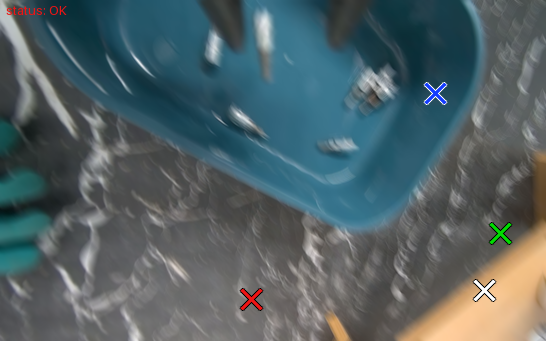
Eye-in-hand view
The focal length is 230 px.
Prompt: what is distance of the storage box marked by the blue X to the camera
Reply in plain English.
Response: Roughly 18.2 centimeters from the viewpoint.

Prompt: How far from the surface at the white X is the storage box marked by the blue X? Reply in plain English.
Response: Straight line: 21.0 centimeters.

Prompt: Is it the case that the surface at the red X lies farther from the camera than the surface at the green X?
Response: no

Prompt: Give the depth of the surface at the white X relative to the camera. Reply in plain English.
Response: 23.2 centimeters, roughly.

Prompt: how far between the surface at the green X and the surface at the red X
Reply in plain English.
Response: Estimated: 38.5 centimeters.

